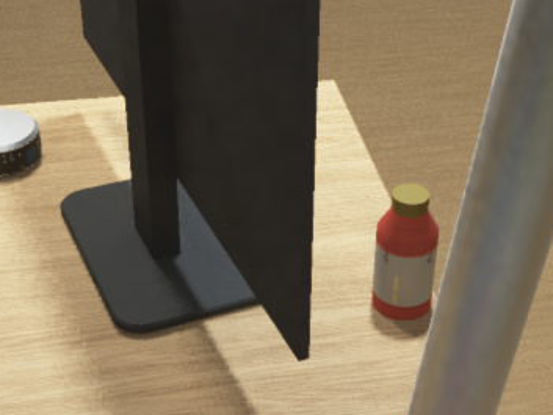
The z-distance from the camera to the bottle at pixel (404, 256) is 35 inches.
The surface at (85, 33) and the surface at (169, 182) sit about 12 inches from each other.
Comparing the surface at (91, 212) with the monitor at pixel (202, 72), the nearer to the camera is the monitor at pixel (202, 72).
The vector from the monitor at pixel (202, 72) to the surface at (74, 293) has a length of 10 inches.
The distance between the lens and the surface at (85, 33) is 46 inches.
